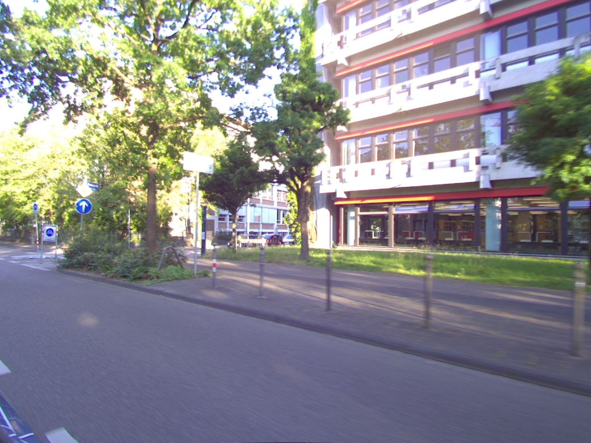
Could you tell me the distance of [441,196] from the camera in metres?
20.0

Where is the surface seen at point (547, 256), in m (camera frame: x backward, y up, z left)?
(-17.08, -1.57, -11.50)

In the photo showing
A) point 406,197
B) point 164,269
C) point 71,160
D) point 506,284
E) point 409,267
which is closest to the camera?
point 506,284

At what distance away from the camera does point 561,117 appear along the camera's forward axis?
9343 mm

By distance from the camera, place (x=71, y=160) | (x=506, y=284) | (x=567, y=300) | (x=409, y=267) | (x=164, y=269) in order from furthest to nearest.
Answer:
1. (x=71, y=160)
2. (x=409, y=267)
3. (x=164, y=269)
4. (x=506, y=284)
5. (x=567, y=300)

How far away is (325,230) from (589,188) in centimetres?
1714

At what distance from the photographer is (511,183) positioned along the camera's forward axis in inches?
705

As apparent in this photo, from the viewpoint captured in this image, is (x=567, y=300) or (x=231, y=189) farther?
(x=231, y=189)

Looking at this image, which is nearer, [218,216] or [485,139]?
[485,139]

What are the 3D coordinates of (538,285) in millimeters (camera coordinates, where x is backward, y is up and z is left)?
(-9304, -1538, -6060)

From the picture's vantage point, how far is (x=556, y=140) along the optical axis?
8.75 m

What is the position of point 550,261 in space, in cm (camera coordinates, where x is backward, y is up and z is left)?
(-1441, -150, -984)

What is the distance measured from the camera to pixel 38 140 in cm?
3508

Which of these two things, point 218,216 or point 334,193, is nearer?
point 334,193

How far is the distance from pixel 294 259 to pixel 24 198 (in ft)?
99.4

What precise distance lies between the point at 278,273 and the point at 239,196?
7.32 meters

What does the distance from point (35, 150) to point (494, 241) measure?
4044 centimetres

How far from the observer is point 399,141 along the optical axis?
72.1 ft

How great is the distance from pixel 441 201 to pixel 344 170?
6.07 metres

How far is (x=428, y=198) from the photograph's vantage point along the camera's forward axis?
67.2ft

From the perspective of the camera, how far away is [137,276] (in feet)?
31.8

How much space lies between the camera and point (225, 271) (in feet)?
40.2

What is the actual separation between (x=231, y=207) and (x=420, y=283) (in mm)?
11382
